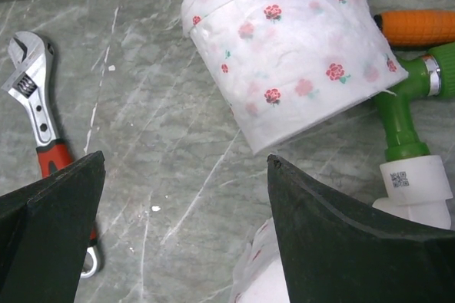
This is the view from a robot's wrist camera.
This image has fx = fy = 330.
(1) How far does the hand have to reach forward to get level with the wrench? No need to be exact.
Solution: 192 mm.
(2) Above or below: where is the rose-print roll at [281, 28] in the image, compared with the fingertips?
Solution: Above.
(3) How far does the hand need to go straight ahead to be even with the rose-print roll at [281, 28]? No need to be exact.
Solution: 78 mm.
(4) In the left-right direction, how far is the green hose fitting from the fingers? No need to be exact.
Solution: 178 mm to the right.
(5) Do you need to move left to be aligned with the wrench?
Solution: Yes.
